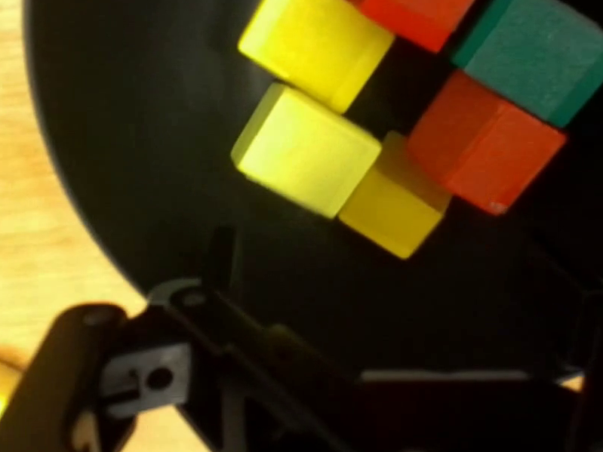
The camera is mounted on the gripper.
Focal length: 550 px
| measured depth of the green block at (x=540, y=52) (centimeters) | 14.8 |
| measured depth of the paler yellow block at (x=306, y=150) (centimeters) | 16.6 |
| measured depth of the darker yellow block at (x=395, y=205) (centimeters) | 17.3 |
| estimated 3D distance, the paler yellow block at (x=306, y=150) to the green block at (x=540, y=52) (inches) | 2.7 |
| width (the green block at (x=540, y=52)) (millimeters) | 37 |
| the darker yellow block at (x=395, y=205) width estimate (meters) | 0.027 |
